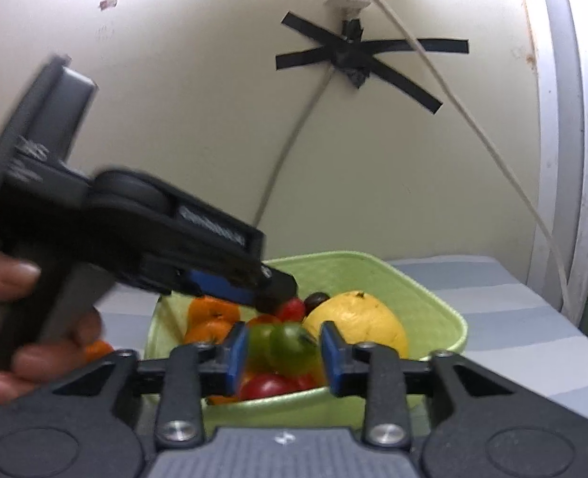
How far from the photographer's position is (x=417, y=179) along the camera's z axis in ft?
1.337

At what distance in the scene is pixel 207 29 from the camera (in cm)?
37.0

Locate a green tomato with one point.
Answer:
[291, 345]

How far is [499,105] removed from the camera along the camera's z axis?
14.48 inches

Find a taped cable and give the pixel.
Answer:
[357, 56]

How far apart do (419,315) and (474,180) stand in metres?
0.265

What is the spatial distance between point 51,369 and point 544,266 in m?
0.514

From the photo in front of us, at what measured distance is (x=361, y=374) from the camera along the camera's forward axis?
0.317 ft

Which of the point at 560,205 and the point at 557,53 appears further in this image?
the point at 560,205

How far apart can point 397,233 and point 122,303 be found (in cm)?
34.2

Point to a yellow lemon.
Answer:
[355, 321]

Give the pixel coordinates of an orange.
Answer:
(99,349)

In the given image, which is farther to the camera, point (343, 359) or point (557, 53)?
point (557, 53)

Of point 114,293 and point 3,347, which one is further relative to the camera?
point 114,293

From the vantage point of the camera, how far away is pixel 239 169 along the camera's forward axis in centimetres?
42.1

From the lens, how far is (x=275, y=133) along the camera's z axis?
1.330ft

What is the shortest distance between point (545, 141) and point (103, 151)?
1.927 feet

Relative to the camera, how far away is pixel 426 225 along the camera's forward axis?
423 mm

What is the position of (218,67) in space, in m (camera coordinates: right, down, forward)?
(-0.090, -0.207, 0.385)

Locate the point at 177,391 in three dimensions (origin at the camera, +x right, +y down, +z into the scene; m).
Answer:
(-0.026, 0.034, 0.071)

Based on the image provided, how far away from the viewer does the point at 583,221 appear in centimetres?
33.8
